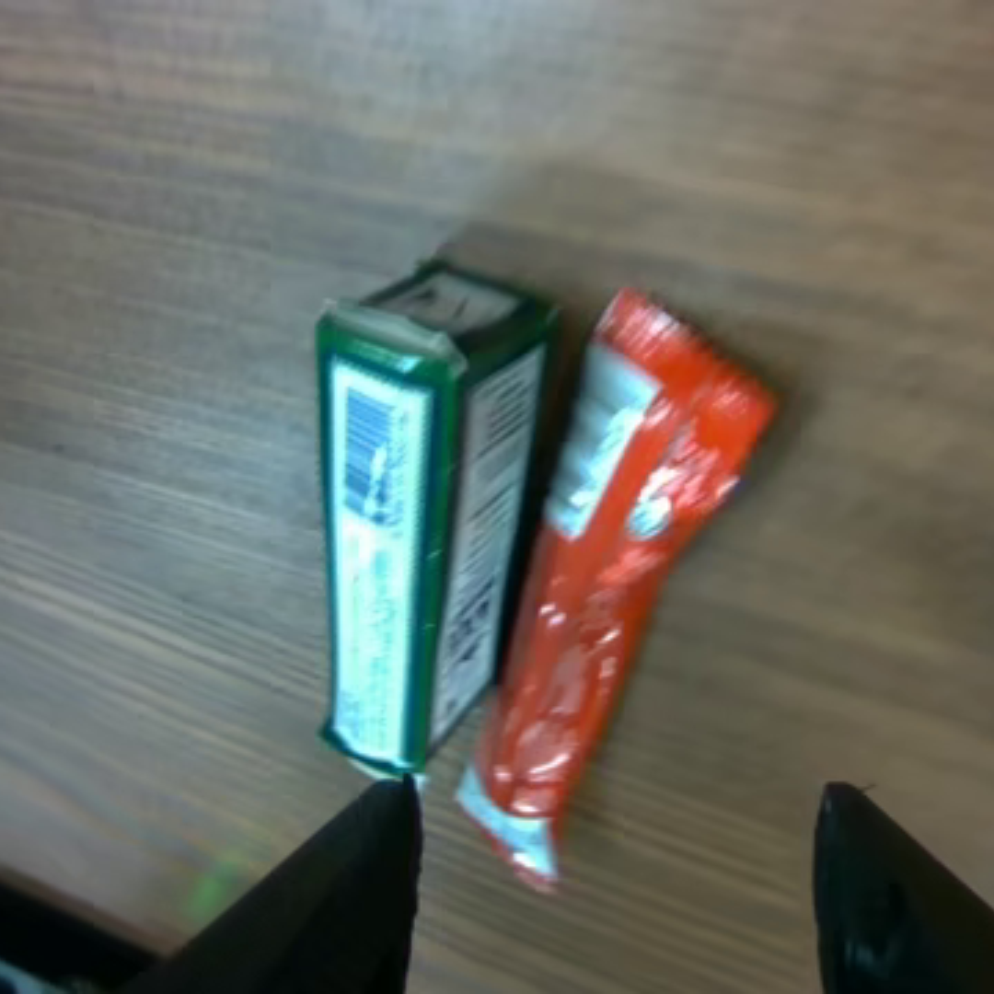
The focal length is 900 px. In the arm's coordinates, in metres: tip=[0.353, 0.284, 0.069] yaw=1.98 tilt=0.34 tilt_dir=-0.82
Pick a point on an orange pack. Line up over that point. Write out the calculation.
Orange pack: at (669, 410)
Spot straight below the gripper: (761, 471)
Gap right in the picture ~ -0.014 m
Gap up in the picture ~ 0.015 m
Picture right, in the arm's axes = (cos(yaw), sin(yaw)) = (cos(1.98), sin(1.98)) = (-0.398, 0.917)
Picture up, in the arm's axes = (-sin(yaw), cos(yaw)) = (-0.917, -0.398)
Move = gap right * picture right + gap up * picture up = -0.014 * (-0.398, 0.917) + 0.015 * (-0.917, -0.398) = (-0.008, -0.019) m
Goal = tip + move = (0.353, 0.284) + (-0.008, -0.019) = (0.345, 0.265) m
Length of the move = sqrt((-0.008)**2 + (-0.019)**2) = 0.021 m
Already lined up (within 0.02 m)? 0.021 >= 0.02, so no
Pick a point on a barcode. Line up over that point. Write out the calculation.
Barcode: at (619, 387)
Spot straight below the gripper: (761, 471)
Gap right in the picture ~ -0.024 m
Gap up in the picture ~ 0.016 m
Picture right, in the arm's axes = (cos(yaw), sin(yaw)) = (cos(1.98), sin(1.98)) = (-0.398, 0.917)
Picture up, in the arm's axes = (-sin(yaw), cos(yaw)) = (-0.917, -0.398)
Move = gap right * picture right + gap up * picture up = -0.024 * (-0.398, 0.917) + 0.016 * (-0.917, -0.398) = (-0.005, -0.028) m
Goal = tip + move = (0.353, 0.284) + (-0.005, -0.028) = (0.348, 0.256) m
Length of the move = sqrt((-0.005)**2 + (-0.028)**2) = 0.028 m
Already lined up (within 0.02 m)? 0.028 >= 0.02, so no
